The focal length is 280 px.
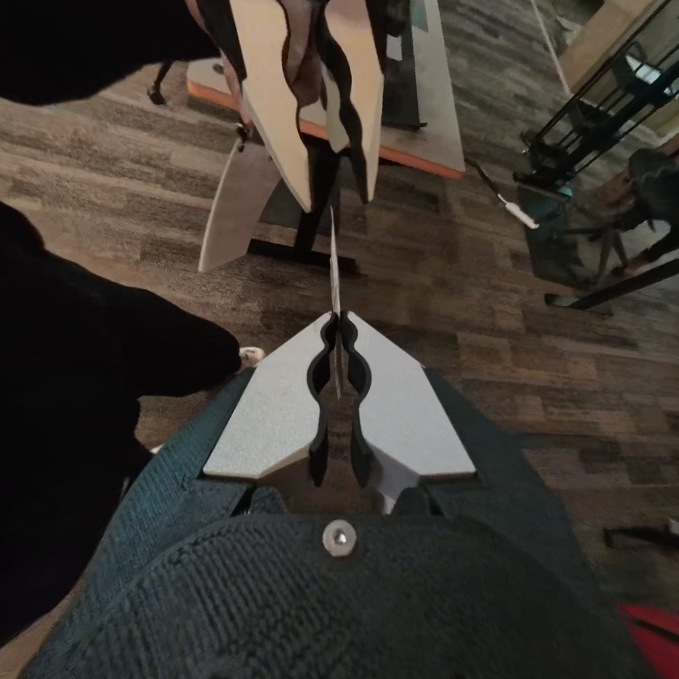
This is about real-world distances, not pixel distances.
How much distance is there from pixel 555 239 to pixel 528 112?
146.2 cm

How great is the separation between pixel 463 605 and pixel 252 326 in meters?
1.249

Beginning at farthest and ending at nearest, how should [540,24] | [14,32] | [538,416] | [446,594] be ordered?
1. [540,24]
2. [538,416]
3. [14,32]
4. [446,594]

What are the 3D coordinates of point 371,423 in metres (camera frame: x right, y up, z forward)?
(0.009, -0.022, 0.075)

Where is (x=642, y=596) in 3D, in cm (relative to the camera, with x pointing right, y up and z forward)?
(142.7, -121.4, 134.4)

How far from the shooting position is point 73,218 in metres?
1.152

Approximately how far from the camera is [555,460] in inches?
57.39

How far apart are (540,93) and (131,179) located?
12.154ft

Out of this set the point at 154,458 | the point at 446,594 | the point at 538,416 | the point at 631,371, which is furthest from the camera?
the point at 631,371

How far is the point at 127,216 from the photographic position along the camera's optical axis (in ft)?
3.997

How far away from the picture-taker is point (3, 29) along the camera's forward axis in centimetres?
20.0

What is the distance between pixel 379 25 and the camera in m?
0.155

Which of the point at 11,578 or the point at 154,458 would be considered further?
the point at 11,578

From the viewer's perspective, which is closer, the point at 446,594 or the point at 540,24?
the point at 446,594

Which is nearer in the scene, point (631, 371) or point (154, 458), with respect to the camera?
point (154, 458)

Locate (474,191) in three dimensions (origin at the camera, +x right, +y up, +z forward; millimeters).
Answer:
(940, 1034, 1990)

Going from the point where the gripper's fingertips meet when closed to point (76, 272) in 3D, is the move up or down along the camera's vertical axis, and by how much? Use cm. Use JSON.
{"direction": "up", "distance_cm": 6.2}

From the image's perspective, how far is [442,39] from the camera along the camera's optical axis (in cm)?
107.5

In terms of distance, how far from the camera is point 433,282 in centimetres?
161.1

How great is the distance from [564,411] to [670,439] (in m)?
0.844

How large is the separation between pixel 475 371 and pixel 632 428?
1104 millimetres

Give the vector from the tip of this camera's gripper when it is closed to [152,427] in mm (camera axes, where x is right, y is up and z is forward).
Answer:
(-658, -325, 853)

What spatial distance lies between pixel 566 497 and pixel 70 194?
2.633 meters

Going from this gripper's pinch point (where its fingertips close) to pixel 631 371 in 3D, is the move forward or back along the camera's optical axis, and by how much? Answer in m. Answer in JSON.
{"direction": "forward", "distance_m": 1.707}

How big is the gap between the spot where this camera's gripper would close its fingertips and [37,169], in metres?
1.745

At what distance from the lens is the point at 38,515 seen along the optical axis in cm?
22.5

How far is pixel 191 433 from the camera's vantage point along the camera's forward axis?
72mm
